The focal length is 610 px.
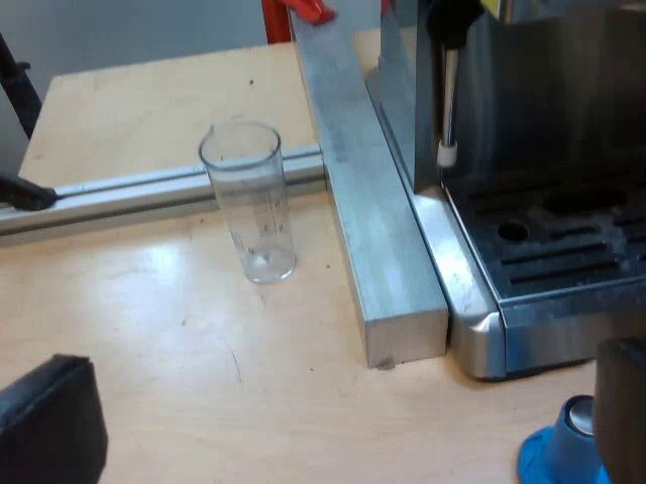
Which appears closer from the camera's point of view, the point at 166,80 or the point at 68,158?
the point at 68,158

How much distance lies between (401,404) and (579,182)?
196mm

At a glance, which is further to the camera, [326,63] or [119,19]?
[119,19]

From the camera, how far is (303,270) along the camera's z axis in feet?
1.526

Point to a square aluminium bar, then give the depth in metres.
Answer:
(373, 231), 0.414 metres

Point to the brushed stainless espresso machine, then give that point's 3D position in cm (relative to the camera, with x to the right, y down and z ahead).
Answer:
[545, 242], at (13.4, -0.9, 38.5)

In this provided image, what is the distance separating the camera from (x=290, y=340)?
0.421 meters

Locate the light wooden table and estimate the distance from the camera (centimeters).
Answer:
[151,333], 43.7 centimeters

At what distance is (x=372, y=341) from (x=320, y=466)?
0.260 ft

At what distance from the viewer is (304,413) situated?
15.03 inches

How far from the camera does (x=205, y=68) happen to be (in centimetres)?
69.7

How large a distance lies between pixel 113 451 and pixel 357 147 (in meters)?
0.277

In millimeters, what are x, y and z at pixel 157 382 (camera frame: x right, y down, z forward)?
(-115, 83, 408)

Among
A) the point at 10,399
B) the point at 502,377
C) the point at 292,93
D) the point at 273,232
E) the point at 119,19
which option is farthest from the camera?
the point at 119,19

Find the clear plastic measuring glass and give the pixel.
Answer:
(252, 202)

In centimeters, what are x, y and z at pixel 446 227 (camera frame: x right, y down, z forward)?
(7.7, -2.0, 40.6)

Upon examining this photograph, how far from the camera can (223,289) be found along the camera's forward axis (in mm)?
460

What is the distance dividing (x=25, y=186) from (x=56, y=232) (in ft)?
0.154

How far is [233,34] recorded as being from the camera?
0.789 metres

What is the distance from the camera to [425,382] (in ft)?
1.275

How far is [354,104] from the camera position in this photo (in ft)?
1.721
